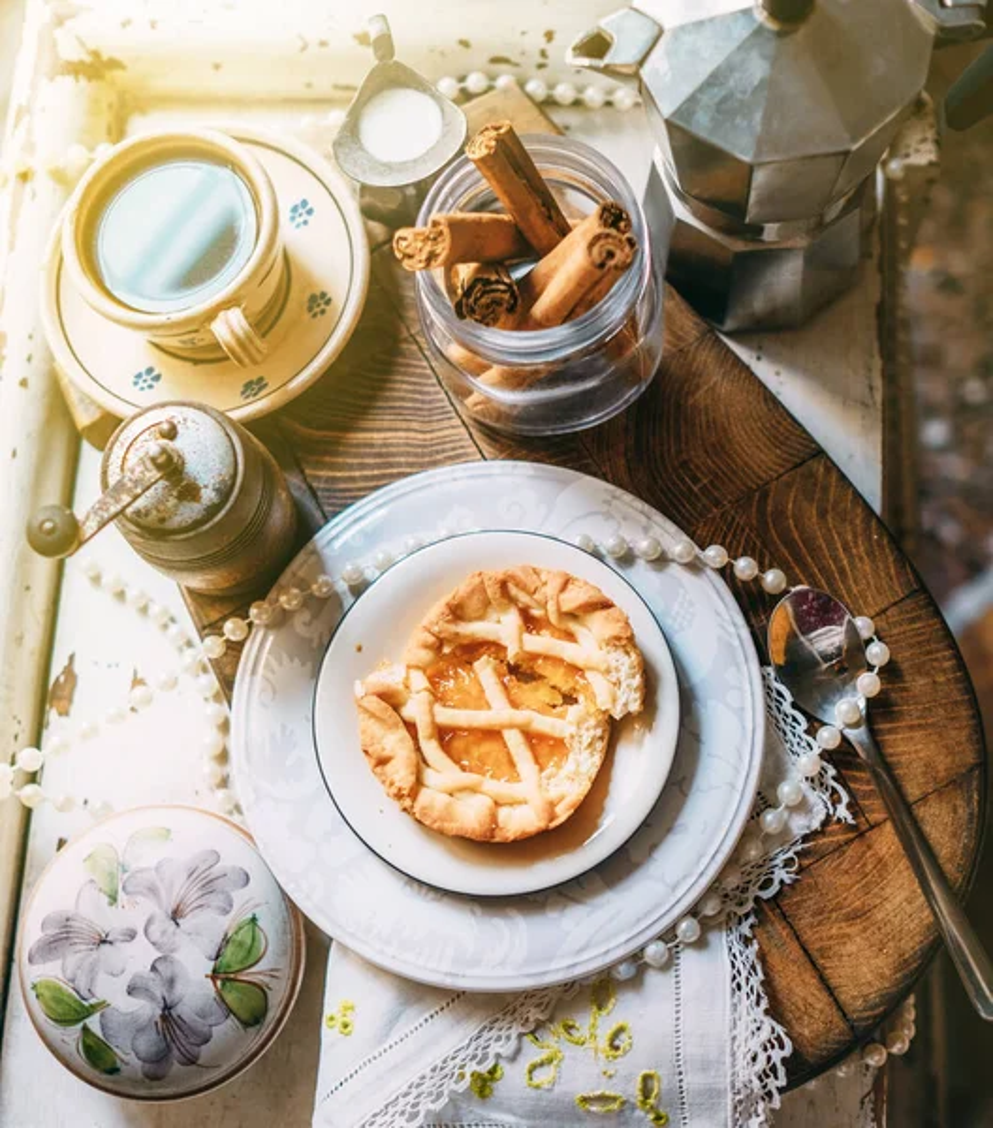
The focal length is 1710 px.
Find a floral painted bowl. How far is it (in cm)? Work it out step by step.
Position in the image: (160, 954)
Edges: (130, 1096), (187, 807)
Span in pixels = sqrt((187 - 130)**2 + (1096 - 807)**2) = 295 px
Physical span ~ 10.7 cm
Distance = focal length * physical span / span in pixels = 1710 * 10.7 / 295 = 62.0 cm
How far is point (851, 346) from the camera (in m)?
0.71
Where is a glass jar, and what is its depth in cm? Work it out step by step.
Position in the image: (567, 350)
Edges: (544, 433), (555, 140)
Span in pixels = sqrt((555 - 544)**2 + (433 - 140)**2) = 293 px
Physical span ~ 11.1 cm
Distance = focal length * physical span / span in pixels = 1710 * 11.1 / 293 = 64.8 cm
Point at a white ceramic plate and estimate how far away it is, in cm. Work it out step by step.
Position in the image: (529, 918)
Edges: (262, 850), (751, 643)
Span in pixels = sqrt((751 - 262)**2 + (850 - 643)**2) = 531 px
Physical span ~ 19.8 cm
Distance = focal length * physical span / span in pixels = 1710 * 19.8 / 531 = 63.8 cm
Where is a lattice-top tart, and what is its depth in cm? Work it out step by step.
Position in the image: (503, 705)
Edges: (401, 803), (608, 600)
Span in pixels = sqrt((608 - 401)**2 + (803 - 600)**2) = 290 px
Physical span ~ 10.7 cm
Distance = focal length * physical span / span in pixels = 1710 * 10.7 / 290 = 63.1 cm
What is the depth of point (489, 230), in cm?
62.8
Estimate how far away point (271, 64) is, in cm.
74.5
